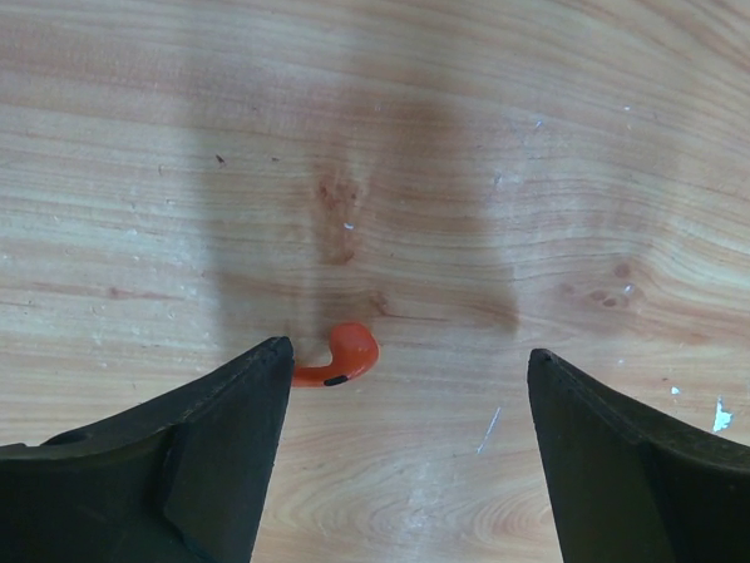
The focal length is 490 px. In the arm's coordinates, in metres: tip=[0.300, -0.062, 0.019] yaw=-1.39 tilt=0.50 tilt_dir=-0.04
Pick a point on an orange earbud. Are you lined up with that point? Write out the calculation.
Orange earbud: at (353, 344)
Spot straight below the gripper: (403, 338)
Error right in the picture ≈ -0.016 m
Error up in the picture ≈ 0.000 m
Picture right, in the arm's axes = (cos(yaw), sin(yaw)) = (cos(-1.39), sin(-1.39)) = (0.180, -0.984)
Picture up, in the arm's axes = (-sin(yaw), cos(yaw)) = (0.984, 0.180)
Move = error right × picture right + error up × picture up = -0.016 × (0.180, -0.984) + 0.000 × (0.984, 0.180) = (-0.003, 0.016) m
Target = tip + move = (0.300, -0.062) + (-0.003, 0.016) = (0.297, -0.046) m
Length of the move = √((-0.003)² + 0.016²) = 0.016 m
Lined up (within 0.02 m)? 0.016 < 0.02, so yes
